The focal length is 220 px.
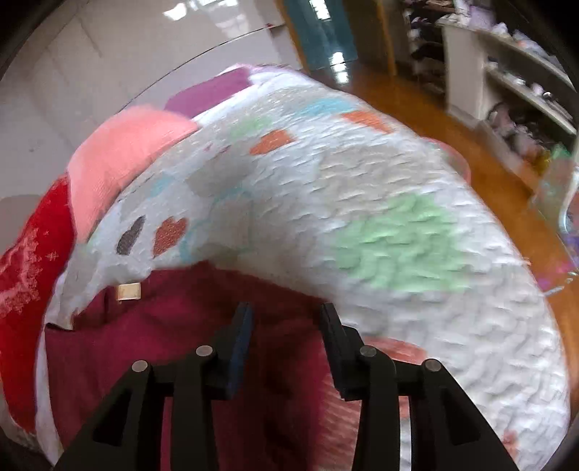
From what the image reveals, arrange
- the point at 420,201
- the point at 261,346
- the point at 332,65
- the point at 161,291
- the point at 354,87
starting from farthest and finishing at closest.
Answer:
the point at 332,65
the point at 354,87
the point at 161,291
the point at 420,201
the point at 261,346

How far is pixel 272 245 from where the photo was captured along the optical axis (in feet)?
0.56

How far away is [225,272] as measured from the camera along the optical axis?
169 mm

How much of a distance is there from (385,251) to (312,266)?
0.167ft

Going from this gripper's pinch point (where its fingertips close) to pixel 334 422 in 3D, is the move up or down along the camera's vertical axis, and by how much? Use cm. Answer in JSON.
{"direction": "down", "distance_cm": 5.9}

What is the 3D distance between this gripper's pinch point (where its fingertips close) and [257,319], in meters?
0.02

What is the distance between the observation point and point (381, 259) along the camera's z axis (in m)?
0.14

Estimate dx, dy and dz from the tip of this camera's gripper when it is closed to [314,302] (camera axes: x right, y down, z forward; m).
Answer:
(0.016, -0.004, 0.006)

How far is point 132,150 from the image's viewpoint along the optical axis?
38.9 centimetres

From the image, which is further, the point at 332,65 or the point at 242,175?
the point at 332,65

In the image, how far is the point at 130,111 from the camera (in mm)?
413

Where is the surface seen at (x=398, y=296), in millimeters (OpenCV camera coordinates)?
(67, 28, 120)

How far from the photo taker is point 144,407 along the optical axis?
4.6 cm

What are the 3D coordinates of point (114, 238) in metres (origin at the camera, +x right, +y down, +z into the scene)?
(-0.303, -0.019, 0.307)

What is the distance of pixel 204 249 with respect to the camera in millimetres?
200

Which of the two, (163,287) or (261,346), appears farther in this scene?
(163,287)

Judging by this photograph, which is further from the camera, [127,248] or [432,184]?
[127,248]

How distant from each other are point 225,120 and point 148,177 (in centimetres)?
20.1

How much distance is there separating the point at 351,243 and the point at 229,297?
0.10m

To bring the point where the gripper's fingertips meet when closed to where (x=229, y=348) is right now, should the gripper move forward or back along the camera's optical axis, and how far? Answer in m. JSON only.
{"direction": "back", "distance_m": 0.050}

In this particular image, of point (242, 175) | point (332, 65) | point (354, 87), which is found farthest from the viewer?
point (332, 65)

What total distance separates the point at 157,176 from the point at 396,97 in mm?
1748

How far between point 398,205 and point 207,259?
0.17 m

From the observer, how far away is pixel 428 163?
171mm

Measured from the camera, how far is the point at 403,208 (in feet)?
0.49

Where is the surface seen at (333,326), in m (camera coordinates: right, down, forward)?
(0.021, 0.034, 0.094)

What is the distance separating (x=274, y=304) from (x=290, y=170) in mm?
136
